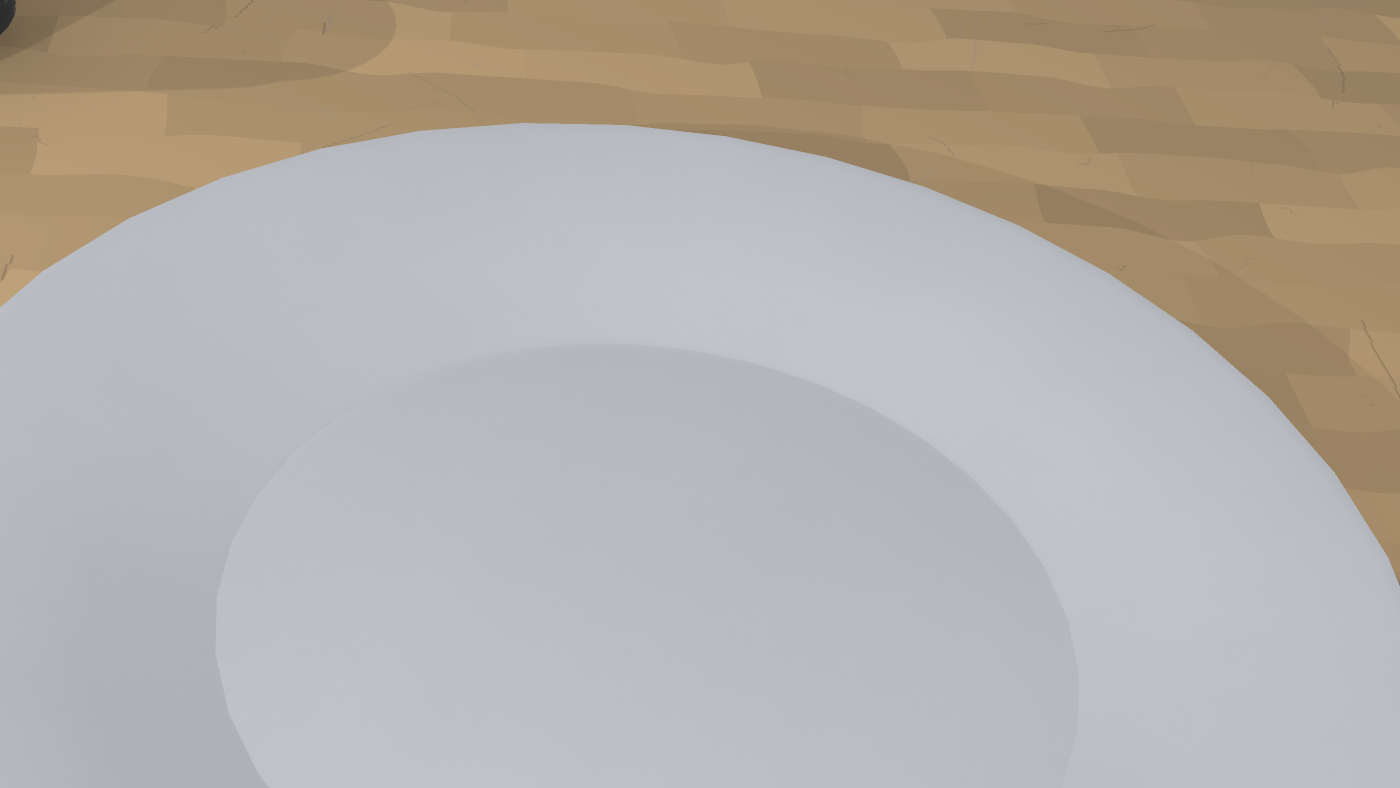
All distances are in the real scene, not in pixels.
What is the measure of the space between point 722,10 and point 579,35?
4.3cm

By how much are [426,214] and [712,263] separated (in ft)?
0.196

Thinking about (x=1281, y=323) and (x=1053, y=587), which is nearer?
(x=1053, y=587)

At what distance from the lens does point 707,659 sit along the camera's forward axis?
1.052 feet

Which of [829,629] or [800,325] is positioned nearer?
[829,629]

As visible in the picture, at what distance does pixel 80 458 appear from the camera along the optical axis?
0.325 metres

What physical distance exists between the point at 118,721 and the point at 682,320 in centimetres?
14.6

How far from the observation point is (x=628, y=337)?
385mm

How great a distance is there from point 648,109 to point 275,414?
0.149 m

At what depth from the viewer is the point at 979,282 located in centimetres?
39.5

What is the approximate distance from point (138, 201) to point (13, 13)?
74mm

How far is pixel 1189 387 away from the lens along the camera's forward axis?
37.2cm

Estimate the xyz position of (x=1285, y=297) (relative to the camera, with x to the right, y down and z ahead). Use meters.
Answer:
(0.134, -0.022, 0.436)

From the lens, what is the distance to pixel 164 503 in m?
0.327

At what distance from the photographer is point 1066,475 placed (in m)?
0.363

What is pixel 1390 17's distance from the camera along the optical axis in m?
0.558

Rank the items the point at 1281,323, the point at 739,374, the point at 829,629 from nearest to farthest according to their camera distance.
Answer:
1. the point at 829,629
2. the point at 739,374
3. the point at 1281,323

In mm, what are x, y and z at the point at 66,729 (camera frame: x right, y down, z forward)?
(-93, 49, 282)

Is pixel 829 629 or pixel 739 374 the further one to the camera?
pixel 739 374

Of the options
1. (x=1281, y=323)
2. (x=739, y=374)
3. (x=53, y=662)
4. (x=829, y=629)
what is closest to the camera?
(x=53, y=662)

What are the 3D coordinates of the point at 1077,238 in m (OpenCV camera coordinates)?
(0.088, -0.036, 0.444)

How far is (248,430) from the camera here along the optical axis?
0.346 m

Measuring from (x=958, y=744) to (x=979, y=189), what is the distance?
0.586 ft
